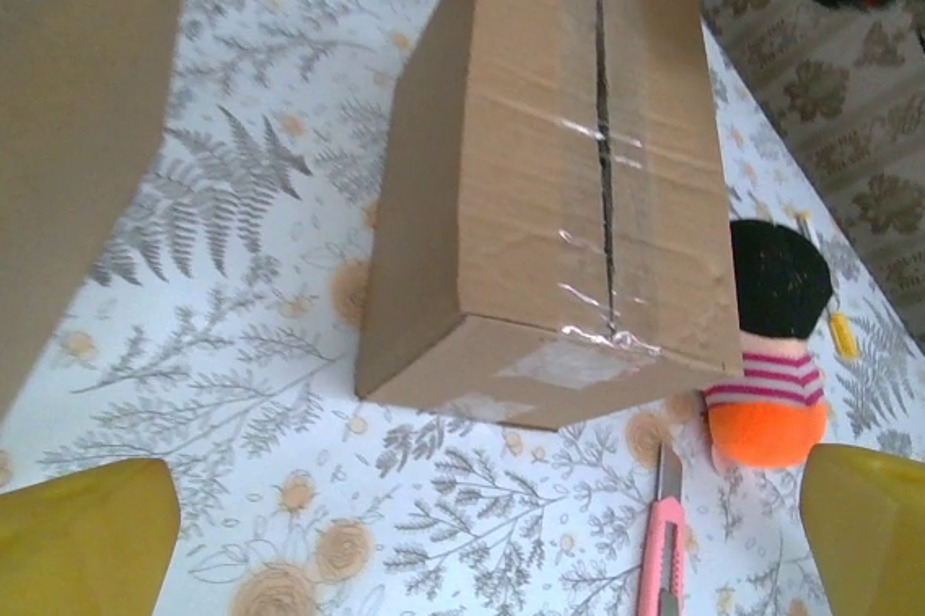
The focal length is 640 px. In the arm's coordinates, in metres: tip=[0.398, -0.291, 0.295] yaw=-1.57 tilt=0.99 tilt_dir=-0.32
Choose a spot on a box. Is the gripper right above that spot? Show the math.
Box: at (551, 287)
Going straight down, the gripper lands at: (247, 547)
Offset right in the image ≈ 0.081 m
Offset up in the image ≈ 0.088 m
Image right, in the arm's axes = (cos(yaw), sin(yaw)) = (cos(-1.57), sin(-1.57)) = (0.001, -1.000)
Image up, in the arm's axes = (-sin(yaw), cos(yaw)) = (1.000, 0.001)
Move = offset right × image right + offset up × image up = 0.081 × (0.001, -1.000) + 0.088 × (1.000, 0.001) = (0.088, -0.081) m
Target = tip + move = (0.398, -0.291) + (0.088, -0.081) = (0.486, -0.372) m
Length of the move = √(0.088² + (-0.081)²) = 0.120 m
Lined up (within 0.02 m)? 0.120 ≥ 0.02, so no
